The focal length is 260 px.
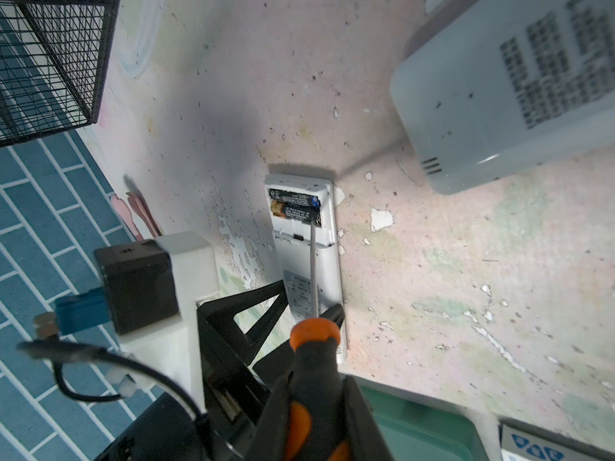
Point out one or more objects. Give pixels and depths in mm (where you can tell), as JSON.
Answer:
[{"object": "white vented box", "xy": [537, 87], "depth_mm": 77}, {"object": "orange-and-black screwdriver", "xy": [313, 359]}]

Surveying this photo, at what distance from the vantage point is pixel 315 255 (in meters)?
0.17

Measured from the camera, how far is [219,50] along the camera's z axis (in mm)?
176

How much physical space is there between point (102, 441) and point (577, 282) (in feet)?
2.33

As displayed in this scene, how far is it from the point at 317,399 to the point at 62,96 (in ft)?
1.85

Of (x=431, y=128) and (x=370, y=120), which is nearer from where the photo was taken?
(x=431, y=128)

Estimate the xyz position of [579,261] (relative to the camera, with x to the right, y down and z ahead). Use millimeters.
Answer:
(109, 12, 101)

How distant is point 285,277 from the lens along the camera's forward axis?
0.693 feet

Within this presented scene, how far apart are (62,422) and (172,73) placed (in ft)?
1.91

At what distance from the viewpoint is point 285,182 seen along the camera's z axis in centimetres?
17.3

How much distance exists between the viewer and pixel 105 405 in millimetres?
489

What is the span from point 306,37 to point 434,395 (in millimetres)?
232

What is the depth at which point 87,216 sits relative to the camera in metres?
0.52

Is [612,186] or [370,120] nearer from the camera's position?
[612,186]

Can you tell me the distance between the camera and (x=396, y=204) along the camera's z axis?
14.2 cm

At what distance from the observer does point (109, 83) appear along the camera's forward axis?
303mm

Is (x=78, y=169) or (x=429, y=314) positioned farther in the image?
(x=78, y=169)

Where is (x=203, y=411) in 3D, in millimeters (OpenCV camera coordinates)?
(-51, 83, 125)
